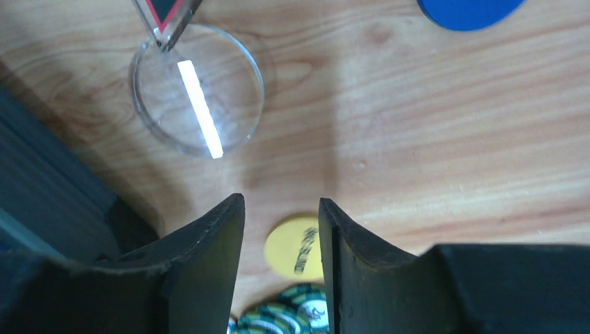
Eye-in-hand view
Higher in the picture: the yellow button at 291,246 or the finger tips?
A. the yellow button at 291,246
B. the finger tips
B. the finger tips
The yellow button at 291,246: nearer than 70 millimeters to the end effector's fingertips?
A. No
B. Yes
B. Yes
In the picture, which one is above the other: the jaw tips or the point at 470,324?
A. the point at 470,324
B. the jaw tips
B. the jaw tips
